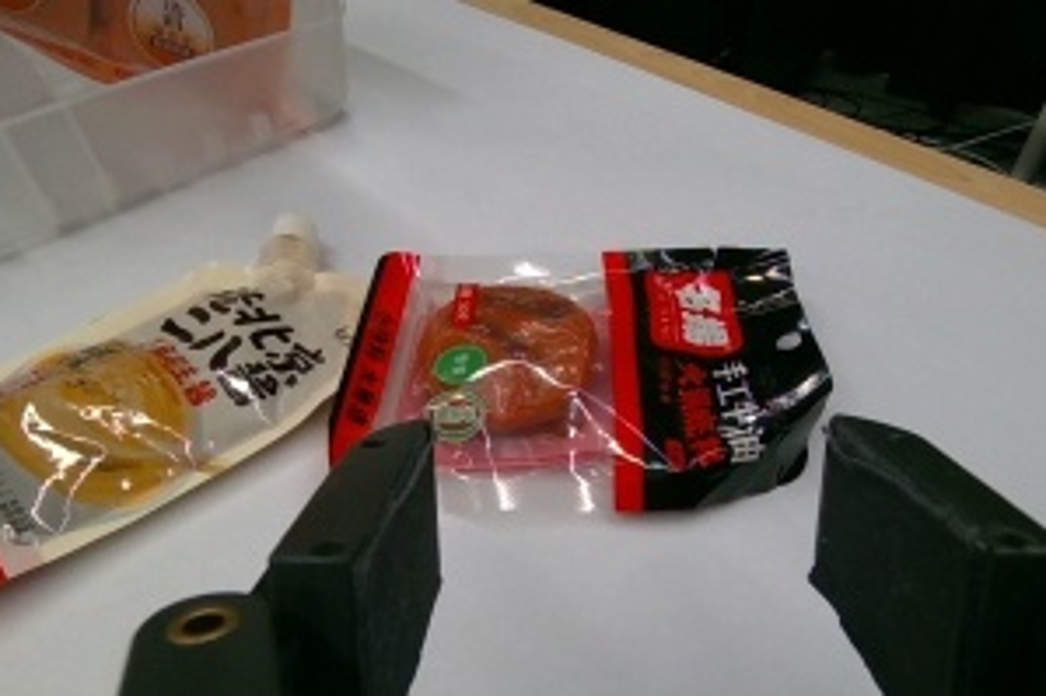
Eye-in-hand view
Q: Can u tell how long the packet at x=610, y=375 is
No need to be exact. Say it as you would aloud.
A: One hundred fifty millimetres.
